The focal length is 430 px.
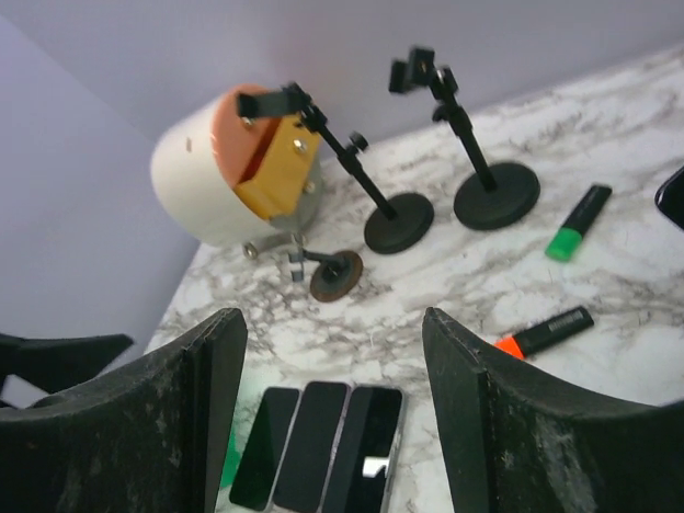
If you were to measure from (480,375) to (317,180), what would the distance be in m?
0.715

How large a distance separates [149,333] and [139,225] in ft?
0.778

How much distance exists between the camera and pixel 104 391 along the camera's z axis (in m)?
0.078

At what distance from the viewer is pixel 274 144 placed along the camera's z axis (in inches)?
25.56

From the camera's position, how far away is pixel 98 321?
33.24 inches

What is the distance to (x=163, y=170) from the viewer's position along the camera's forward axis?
687mm

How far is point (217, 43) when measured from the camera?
0.737m

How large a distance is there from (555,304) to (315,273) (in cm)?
35.9

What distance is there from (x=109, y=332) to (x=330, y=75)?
2.146 ft

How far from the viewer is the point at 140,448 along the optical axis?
0.246ft

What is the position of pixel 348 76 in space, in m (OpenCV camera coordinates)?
(0.010, -0.306, 0.730)

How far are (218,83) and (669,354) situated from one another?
796mm

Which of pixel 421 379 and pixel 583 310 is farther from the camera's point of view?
pixel 421 379

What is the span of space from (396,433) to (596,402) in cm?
41.3

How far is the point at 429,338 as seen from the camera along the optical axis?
0.443 feet

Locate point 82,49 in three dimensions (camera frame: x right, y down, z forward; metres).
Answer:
(-0.494, -0.394, 0.821)

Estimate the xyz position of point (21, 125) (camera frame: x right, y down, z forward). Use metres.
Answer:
(-0.588, -0.240, 0.790)

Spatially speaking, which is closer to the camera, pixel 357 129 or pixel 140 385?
pixel 140 385

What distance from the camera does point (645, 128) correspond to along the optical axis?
50.6cm

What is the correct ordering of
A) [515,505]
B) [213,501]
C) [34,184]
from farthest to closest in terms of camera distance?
[34,184]
[213,501]
[515,505]

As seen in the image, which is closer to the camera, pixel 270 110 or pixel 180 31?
pixel 270 110

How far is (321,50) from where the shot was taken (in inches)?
27.66

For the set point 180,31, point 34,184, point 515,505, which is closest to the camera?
point 515,505
